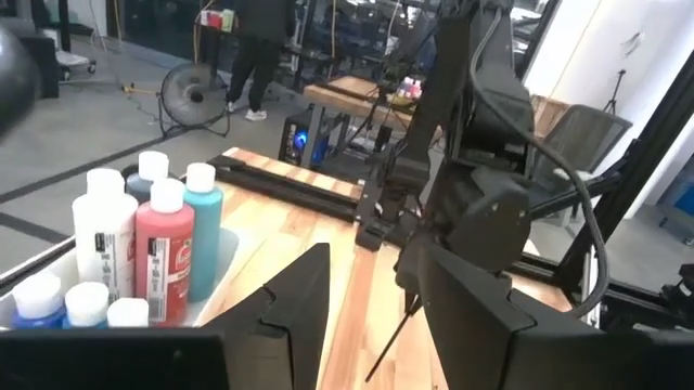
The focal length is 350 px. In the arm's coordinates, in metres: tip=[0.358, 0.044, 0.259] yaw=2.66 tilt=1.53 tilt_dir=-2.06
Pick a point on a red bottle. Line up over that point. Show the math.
Red bottle: pixel (163, 255)
Going straight down, the gripper lands: below the picture
Offset right in the picture ≈ -0.150 m
Offset up in the picture ≈ 0.182 m
Picture right, in the arm's axes = (cos(yaw), sin(yaw)) = (cos(2.66), sin(2.66)) = (-0.886, 0.463)
Picture up, in the arm's axes = (-sin(yaw), cos(yaw)) = (-0.463, -0.886)
Move = offset right * picture right + offset up * picture up = -0.150 * (-0.886, 0.463) + 0.182 * (-0.463, -0.886) = (0.049, -0.231) m
Target = tip + move = (0.358, 0.044) + (0.049, -0.231) = (0.407, -0.187) m
Length of the move = sqrt(0.049^2 + (-0.231)^2) = 0.236 m
Lined up before the move (within 0.02 m)? 0.236 >= 0.02, so no
